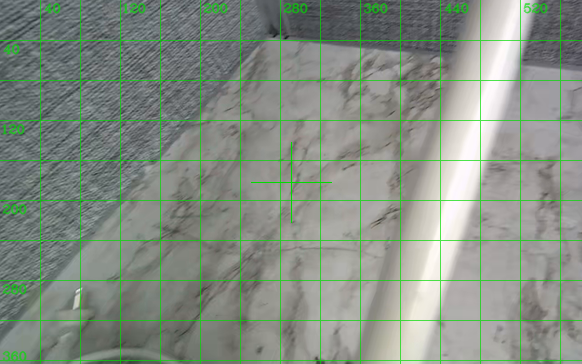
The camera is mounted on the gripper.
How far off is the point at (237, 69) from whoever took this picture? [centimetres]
Approximately 54.7 centimetres

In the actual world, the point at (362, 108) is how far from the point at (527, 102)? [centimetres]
Approximately 20.4 centimetres

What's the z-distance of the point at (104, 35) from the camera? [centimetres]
Approximately 42.3 centimetres

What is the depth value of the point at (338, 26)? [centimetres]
Approximately 58.4 centimetres

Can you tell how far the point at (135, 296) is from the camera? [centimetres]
Approximately 33.7 centimetres

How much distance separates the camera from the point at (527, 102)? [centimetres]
Approximately 34.9 centimetres

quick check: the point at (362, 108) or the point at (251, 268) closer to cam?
The point at (251, 268)

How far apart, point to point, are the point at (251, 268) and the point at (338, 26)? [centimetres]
Approximately 46.3 centimetres

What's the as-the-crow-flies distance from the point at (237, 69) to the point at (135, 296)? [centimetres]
Approximately 36.8 centimetres

